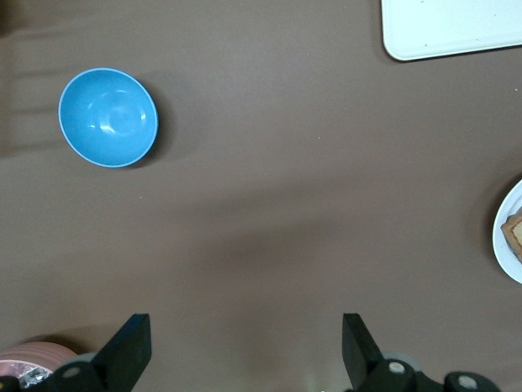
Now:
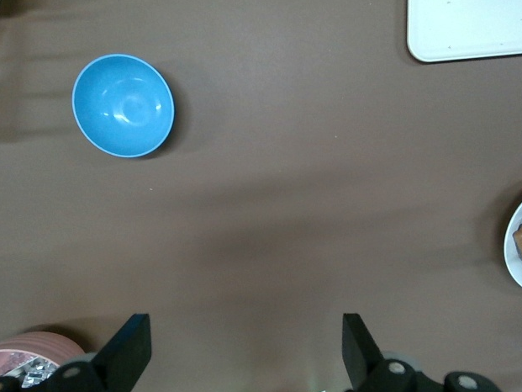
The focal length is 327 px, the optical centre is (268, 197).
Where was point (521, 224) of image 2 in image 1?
[509, 216]
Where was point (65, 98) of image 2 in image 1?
[53, 113]
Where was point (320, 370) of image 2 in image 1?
[317, 371]
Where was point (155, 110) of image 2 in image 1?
[141, 120]
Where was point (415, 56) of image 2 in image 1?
[392, 56]
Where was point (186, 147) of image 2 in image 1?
[172, 155]
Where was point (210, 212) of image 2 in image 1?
[199, 217]
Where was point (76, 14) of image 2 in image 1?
[60, 31]
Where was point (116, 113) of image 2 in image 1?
[102, 125]
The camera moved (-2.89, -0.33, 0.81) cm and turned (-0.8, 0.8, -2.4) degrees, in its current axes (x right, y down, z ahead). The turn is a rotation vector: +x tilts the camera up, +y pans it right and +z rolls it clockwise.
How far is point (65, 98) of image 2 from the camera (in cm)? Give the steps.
Match in image 1: (53, 113)
Lens distortion: small
Corrected for the turn = (53, 113) rotated by (0.8, -0.8, 2.4) degrees = (49, 98)
Disparity in x = 49 - 65 = -16 px
Pixels from centre = 49 - 268 = -219 px
Depth = (focal length * move right - pixels from centre * move ahead) / disparity = (327 * (-2.89) - (-219) * 0.81) / (-16) = (-945.03 - (-177.39)) / (-16) = -767.64 / (-16) = 48.0 cm
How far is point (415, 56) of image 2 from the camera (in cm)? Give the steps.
Match in image 1: (392, 56)
Lens distortion: small
Corrected for the turn = (392, 56) rotated by (0.8, -0.8, 2.4) degrees = (393, 57)
Disparity in x = 393 - 415 = -22 px
Pixels from centre = 393 - 268 = 125 px
Depth = (focal length * move right - pixels from centre * move ahead) / disparity = (327 * (-2.89) - 125 * 0.81) / (-22) = (-945.03 - 101.25) / (-22) = -1046.28 / (-22) = 47.6 cm
